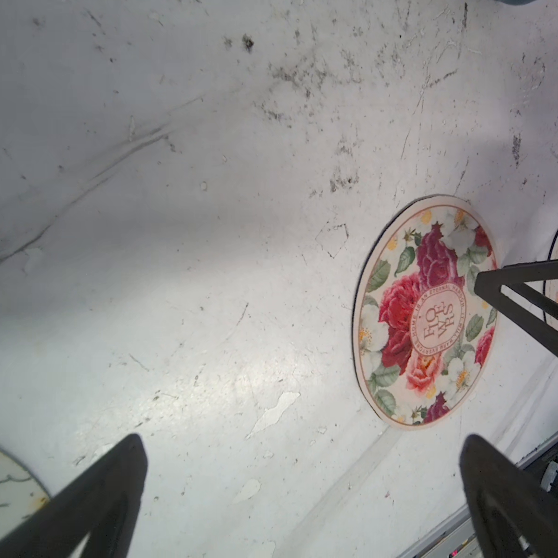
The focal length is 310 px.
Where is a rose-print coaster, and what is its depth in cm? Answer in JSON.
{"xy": [421, 320], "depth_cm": 25.0}
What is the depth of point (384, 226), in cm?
22.0
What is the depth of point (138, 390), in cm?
15.4
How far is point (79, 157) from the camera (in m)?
0.132
